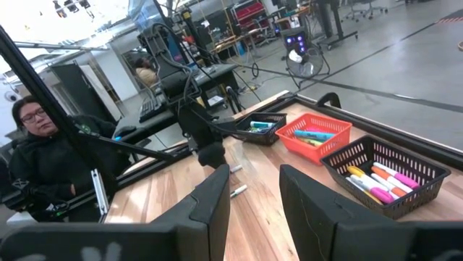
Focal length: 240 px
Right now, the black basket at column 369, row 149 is 428 millimetres from the gripper tips.
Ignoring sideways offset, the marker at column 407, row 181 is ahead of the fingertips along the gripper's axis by 227 millimetres.
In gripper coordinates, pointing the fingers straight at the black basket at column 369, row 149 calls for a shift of 255 millimetres right and 136 millimetres down.
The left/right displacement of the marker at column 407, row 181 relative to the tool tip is 272 millimetres right.
